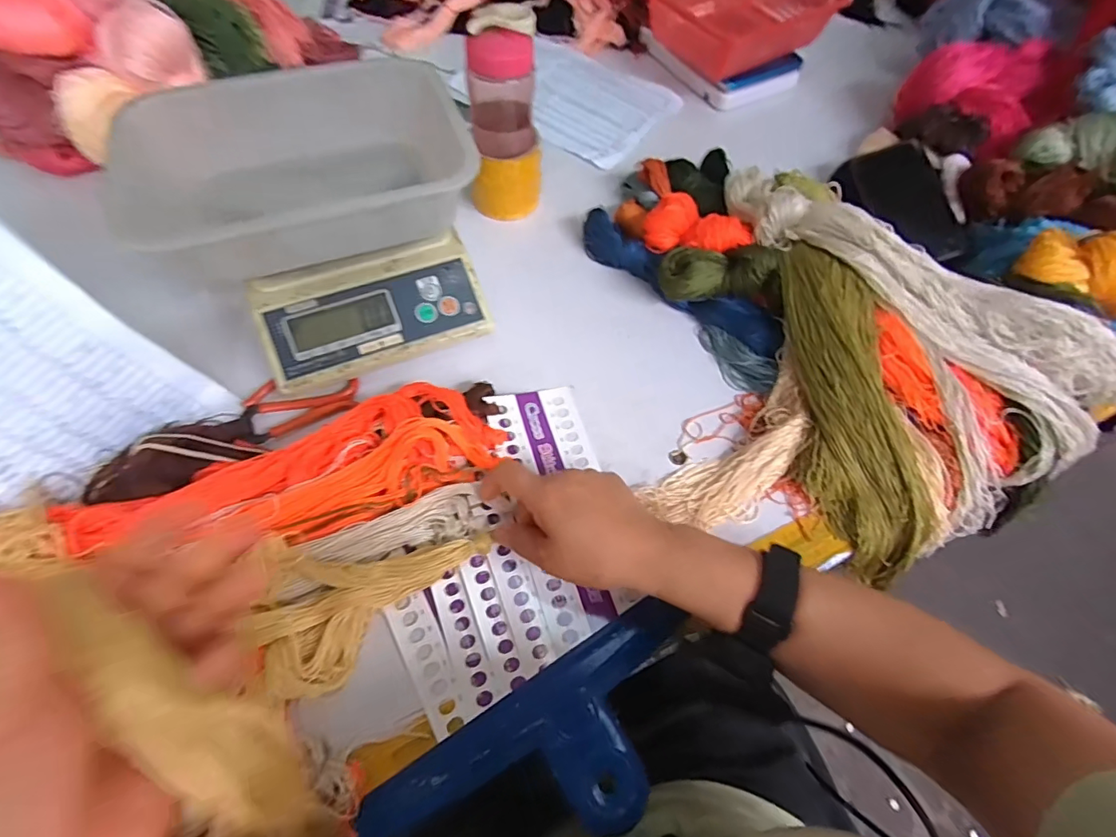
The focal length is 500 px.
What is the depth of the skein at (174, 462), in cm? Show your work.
Edge pixels: (81, 497), (254, 423)
Real size ~ 15.3 cm
Size in the image = sqrt((254 - 81)**2 + (497 - 423)**2) = 188 px
Depth = focal length * real size / size in the image = 500 * 15.3 / 188 = 40.7 cm
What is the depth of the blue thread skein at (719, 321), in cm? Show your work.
Edge pixels: (591, 209), (776, 377)
Real size ~ 27.0 cm
Size in the image = sqrt((776 - 591)**2 + (377 - 209)**2) = 250 px
Depth = focal length * real size / size in the image = 500 * 27.0 / 250 = 54.0 cm
